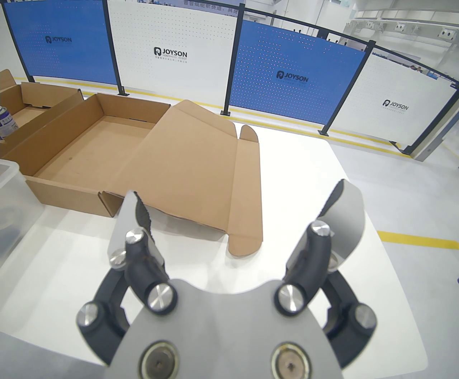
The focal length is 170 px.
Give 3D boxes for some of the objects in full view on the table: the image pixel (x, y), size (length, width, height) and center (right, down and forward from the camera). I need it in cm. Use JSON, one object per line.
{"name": "open cardboard box", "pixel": [185, 160], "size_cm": [54.2, 36.4, 6.7], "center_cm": [-18.9, -9.9, 37.8]}

